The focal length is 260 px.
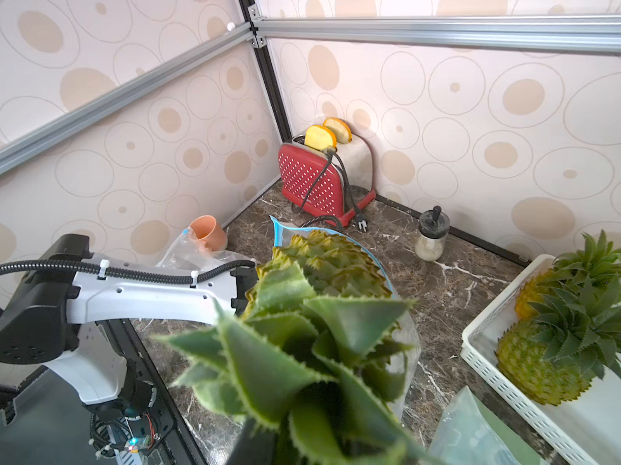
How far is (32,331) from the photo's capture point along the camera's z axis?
0.264 meters

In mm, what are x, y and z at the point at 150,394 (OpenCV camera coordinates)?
(-347, 327, 564)

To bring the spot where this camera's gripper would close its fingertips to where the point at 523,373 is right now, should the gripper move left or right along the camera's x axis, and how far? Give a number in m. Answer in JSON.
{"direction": "right", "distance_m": 0.332}

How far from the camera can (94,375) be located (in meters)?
0.409

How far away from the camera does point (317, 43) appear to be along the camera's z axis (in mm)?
649

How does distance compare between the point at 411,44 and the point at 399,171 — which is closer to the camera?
the point at 411,44

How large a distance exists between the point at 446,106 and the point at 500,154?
0.141 meters

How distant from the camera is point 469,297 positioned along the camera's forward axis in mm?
578

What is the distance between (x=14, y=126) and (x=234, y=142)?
48.3 cm

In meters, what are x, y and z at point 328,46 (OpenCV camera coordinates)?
(0.044, -0.423, 0.632)

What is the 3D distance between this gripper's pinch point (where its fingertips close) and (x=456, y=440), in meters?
0.459

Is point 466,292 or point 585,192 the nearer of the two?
point 585,192

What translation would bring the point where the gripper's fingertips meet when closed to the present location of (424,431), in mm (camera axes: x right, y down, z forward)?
(199, 274, 363)

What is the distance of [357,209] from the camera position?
727mm

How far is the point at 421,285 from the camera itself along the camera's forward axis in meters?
0.617

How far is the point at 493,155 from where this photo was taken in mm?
540

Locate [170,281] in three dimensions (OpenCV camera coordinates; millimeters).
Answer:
(-175, 57, 327)

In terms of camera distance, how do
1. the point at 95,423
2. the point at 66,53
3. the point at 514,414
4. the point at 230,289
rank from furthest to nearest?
the point at 95,423 > the point at 66,53 > the point at 514,414 > the point at 230,289

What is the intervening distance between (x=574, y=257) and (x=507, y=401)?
251mm

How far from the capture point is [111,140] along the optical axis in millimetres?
608

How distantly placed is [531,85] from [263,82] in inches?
27.21

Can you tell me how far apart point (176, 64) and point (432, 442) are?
0.894 metres

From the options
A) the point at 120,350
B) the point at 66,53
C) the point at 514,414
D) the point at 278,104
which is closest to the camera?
the point at 514,414

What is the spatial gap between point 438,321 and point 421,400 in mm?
152

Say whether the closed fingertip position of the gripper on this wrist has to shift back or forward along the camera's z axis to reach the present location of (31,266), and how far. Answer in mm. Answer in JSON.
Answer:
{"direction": "forward", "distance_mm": 187}

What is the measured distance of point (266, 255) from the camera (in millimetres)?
763

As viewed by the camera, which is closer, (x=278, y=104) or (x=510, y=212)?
(x=510, y=212)
